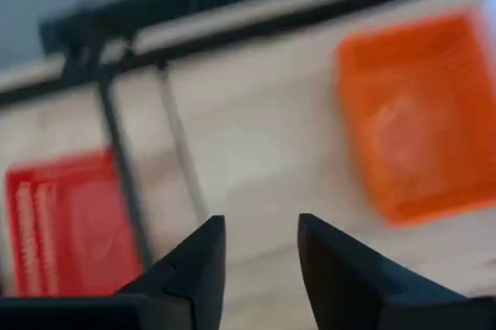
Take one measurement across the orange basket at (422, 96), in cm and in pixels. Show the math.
Physical size ≈ 15.7 cm
Opposite edges: (400, 27), (459, 212)
Size in the image = √((459 − 400)² + (212 − 27)²) = 194 px
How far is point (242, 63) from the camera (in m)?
0.36
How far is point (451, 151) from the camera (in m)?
0.31
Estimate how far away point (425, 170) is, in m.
0.31
